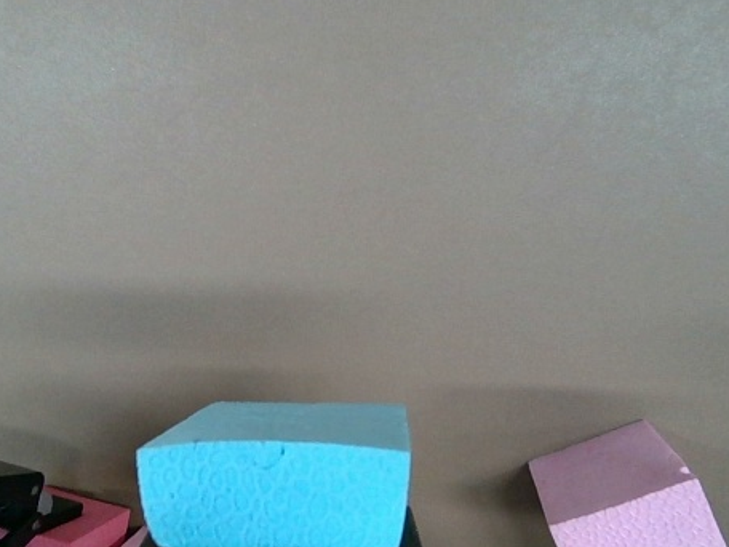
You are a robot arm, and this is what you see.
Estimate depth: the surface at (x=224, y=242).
Approx. 12.2 in.
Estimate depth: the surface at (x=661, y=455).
Approx. 10.5 in.
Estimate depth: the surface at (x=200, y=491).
Approx. 4.8 in.
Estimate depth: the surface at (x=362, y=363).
Approx. 12.3 in.
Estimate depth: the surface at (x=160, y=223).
Approx. 12.3 in.
